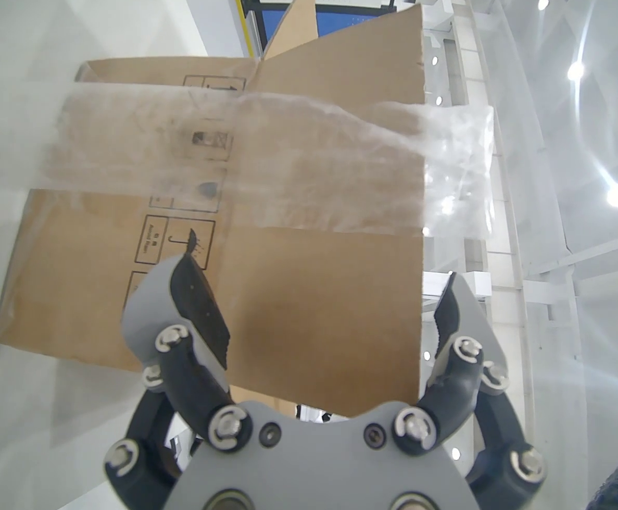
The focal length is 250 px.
Query: i need the depth for the point at (544, 255)
Result: 14.6 feet
Query: Camera-to-point at (563, 377) range?
Result: 12.1 feet
Query: Range to the point at (191, 27)?
Result: 1.1 feet
